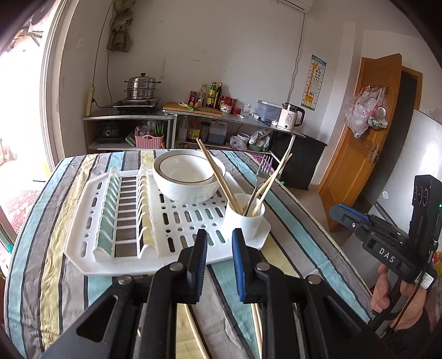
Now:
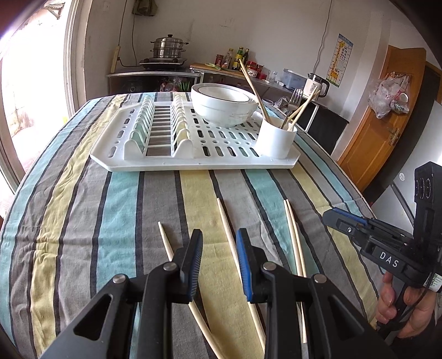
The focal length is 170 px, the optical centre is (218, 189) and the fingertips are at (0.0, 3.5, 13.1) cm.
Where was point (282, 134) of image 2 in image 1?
[248, 219]
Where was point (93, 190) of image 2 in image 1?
[76, 291]
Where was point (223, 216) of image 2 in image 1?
[189, 318]
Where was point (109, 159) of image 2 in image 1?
[82, 259]
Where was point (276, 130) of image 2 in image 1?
[241, 217]
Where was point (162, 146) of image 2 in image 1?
[129, 242]
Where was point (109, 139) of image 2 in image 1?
[80, 230]
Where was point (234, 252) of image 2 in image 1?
[201, 347]
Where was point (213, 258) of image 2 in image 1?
[184, 353]
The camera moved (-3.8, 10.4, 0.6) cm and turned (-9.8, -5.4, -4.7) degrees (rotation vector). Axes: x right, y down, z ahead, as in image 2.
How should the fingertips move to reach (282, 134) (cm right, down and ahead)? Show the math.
In image 1: (248, 219)
Lens distortion: too large to triangulate
Depth by eye ≈ 26.4 cm
Right of the camera ≈ 10.8 cm
Down from the camera ≈ -9.4 cm
Offset = (right, down, depth) - fingertips = (10.8, -9.4, 26.4) - (0.0, 3.5, 13.1) = (10.8, -12.9, 13.3) cm
Between the fingers? no
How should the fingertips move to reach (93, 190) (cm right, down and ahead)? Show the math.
In image 1: (76, 291)
Lens distortion: too large to triangulate
Depth by eye ≈ 18.4 cm
Right of the camera ≈ -16.7 cm
Down from the camera ≈ 0.1 cm
Offset = (right, down, depth) - fingertips = (-16.7, 0.1, 18.4) - (0.0, 3.5, 13.1) = (-16.7, -3.4, 5.3) cm
Between the fingers? no
